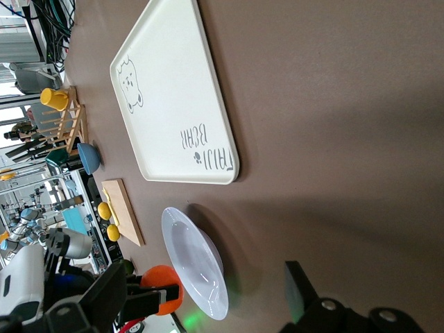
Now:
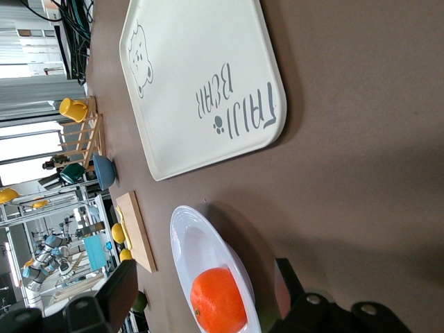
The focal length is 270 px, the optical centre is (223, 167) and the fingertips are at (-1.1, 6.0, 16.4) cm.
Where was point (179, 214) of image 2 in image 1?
[168, 212]
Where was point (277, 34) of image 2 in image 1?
[233, 122]
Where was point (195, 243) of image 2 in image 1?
[181, 232]
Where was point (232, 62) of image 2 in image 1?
[206, 124]
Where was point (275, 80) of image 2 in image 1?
[232, 150]
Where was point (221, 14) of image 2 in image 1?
[199, 93]
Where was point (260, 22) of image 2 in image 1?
[223, 115]
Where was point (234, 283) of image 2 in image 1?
[209, 260]
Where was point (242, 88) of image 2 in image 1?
[213, 143]
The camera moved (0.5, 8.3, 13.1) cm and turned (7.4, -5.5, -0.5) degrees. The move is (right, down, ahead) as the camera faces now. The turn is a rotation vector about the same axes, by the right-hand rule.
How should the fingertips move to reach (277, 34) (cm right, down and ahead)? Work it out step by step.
Match in image 1: (233, 122)
Lens distortion: small
Without the rotation = (233, 122) rotated by (-7.4, 5.5, 0.5) degrees = (259, 157)
Parallax in y = 157 − 34 = 123 px
Pixels from centre = 157 − 167 = -10 px
Depth = (focal length × move down − pixels from centre × move ahead) / parallax = (270 × 8.3 − (-10) × 13.1) / 123 = (2241 − (-131)) / 123 = 2372 / 123 = 19.3 cm
Right of the camera = (x − centre x) × depth / focal length = (277 − 223) × 19.3 / 270 = 3.9 cm
Down from the camera = (y − centre y) × depth / focal length = (34 − 167) × 19.3 / 270 = -9.5 cm
From the fingertips = (right, down, depth) − fingertips = (3.9, -9.5, 19.3) − (-1.1, 6.0, 16.4) = (5.0, -15.5, 2.9) cm
Between the fingers? no
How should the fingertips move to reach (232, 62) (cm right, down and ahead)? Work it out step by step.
Match in image 1: (206, 124)
Lens distortion: small
Without the rotation = (206, 124) rotated by (-7.4, 5.5, 0.5) degrees = (232, 159)
Parallax in y = 159 − 62 = 97 px
Pixels from centre = 159 − 167 = -8 px
Depth = (focal length × move down − pixels from centre × move ahead) / parallax = (270 × 8.3 − (-8) × 13.1) / 97 = (2241 − (-104.8)) / 97 = 2345.8 / 97 = 24.2 cm
Right of the camera = (x − centre x) × depth / focal length = (232 − 223) × 24.2 / 270 = 0.8 cm
Down from the camera = (y − centre y) × depth / focal length = (62 − 167) × 24.2 / 270 = -9.4 cm
From the fingertips = (right, down, depth) − fingertips = (0.8, -9.4, 24.2) − (-1.1, 6.0, 16.4) = (1.9, -15.4, 7.8) cm
Between the fingers? no
